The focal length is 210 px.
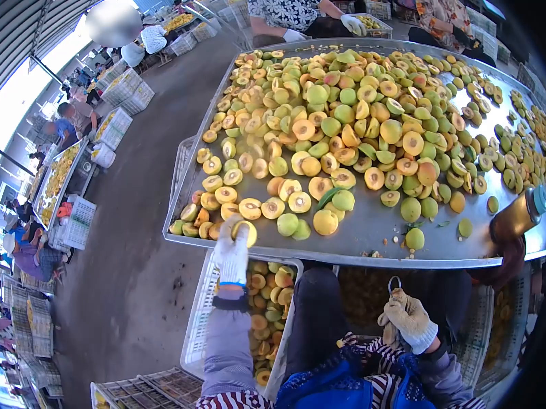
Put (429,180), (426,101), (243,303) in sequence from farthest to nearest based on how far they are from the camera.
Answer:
(426,101) > (429,180) > (243,303)

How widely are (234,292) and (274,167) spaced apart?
1.195 feet

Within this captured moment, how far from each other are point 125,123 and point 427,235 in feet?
9.713

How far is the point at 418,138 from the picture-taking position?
0.443 meters

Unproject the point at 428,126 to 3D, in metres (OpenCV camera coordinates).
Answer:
(0.455, -0.217, 0.446)

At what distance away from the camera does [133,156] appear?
1.764 meters

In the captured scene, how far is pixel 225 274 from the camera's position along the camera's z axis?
0.375m

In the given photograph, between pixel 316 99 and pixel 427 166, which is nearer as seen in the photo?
pixel 427 166

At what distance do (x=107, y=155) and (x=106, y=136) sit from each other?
293 millimetres

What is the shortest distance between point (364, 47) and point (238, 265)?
1.238 meters

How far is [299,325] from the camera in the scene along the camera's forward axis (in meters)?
0.417

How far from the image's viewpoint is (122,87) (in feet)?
5.708

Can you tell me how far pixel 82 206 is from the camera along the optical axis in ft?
4.761

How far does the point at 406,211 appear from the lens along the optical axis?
46.0 centimetres

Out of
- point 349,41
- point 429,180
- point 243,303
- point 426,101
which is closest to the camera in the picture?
point 243,303

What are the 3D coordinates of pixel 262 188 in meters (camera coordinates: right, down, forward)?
(-0.032, -0.049, 0.635)

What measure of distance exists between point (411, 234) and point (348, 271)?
0.357 metres

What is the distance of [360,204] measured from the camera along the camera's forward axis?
1.755 ft

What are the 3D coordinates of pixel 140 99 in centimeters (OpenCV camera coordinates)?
(-169.1, -138.7, 206.9)

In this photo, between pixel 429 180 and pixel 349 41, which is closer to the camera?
pixel 429 180

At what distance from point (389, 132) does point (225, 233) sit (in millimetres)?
481

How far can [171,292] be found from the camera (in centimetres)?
101.2

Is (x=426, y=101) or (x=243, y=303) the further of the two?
(x=426, y=101)
